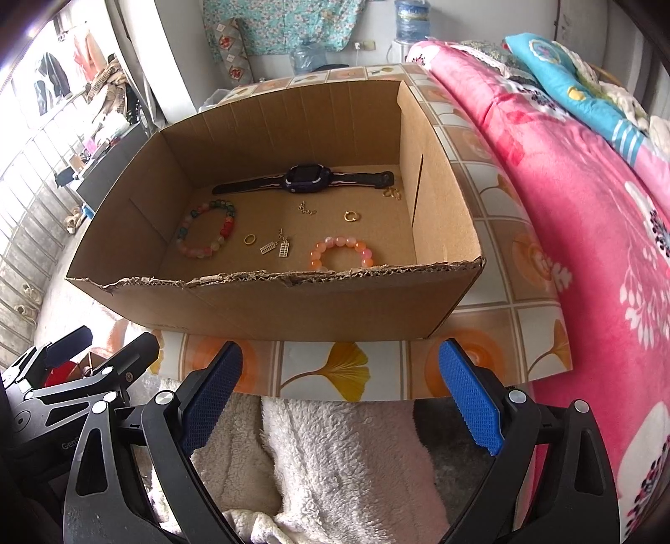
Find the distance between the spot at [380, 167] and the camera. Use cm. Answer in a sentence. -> From the viewpoint of this photo, the spot at [380, 167] is 28.6 centimetres away.
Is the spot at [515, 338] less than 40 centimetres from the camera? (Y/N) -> Y.
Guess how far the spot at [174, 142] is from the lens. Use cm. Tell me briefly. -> The spot at [174, 142] sits 25.0 centimetres from the camera.
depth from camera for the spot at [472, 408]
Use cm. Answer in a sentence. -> From the lens, the spot at [472, 408] is about 7.3 centimetres away.
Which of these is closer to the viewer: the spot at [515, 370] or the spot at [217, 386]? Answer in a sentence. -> Looking at the spot at [515, 370] and the spot at [217, 386], the camera sits closer to the spot at [217, 386].
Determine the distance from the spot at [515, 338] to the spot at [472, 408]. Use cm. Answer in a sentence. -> The distance separating the spot at [515, 338] and the spot at [472, 408] is roughly 13.7 centimetres.
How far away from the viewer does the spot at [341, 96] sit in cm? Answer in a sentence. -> In this image, the depth of the spot at [341, 96] is roughly 21.4 centimetres.
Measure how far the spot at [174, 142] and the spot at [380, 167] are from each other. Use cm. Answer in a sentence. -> The segment joining the spot at [174, 142] and the spot at [380, 167] has a length of 27.1 centimetres.
